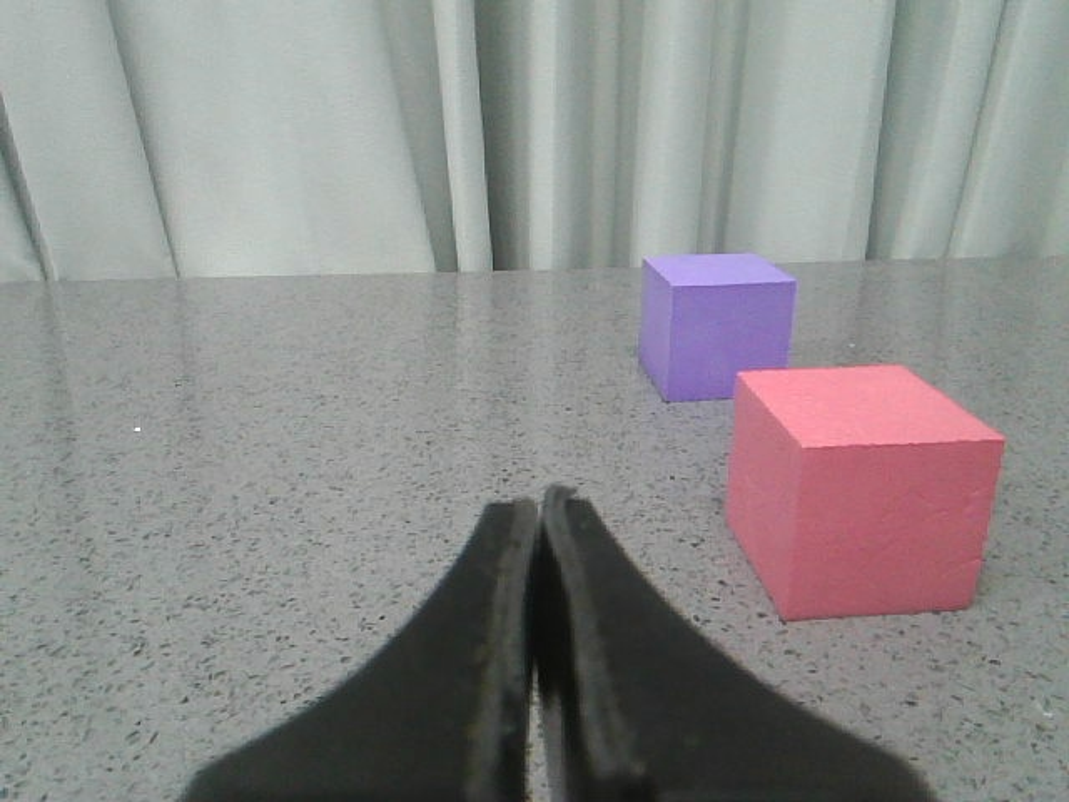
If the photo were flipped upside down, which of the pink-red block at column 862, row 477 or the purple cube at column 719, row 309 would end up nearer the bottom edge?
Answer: The purple cube
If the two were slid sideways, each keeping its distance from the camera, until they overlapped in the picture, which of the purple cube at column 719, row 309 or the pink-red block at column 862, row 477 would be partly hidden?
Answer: The purple cube
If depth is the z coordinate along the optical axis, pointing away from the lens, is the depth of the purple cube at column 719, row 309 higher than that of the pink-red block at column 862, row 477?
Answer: Yes
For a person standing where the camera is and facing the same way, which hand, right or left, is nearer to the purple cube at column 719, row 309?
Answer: Right
